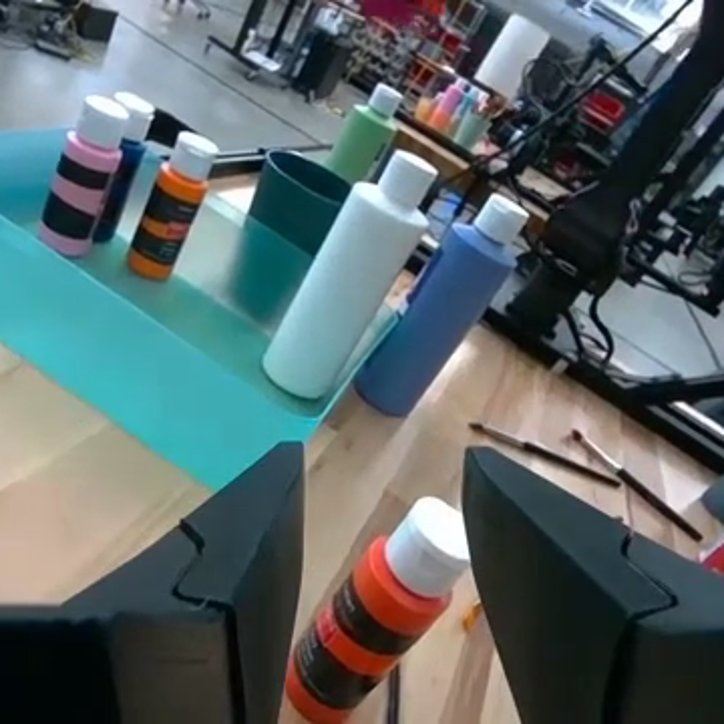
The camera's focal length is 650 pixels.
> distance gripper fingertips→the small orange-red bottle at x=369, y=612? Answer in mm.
141 millimeters
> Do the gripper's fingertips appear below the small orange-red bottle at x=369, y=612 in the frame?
no
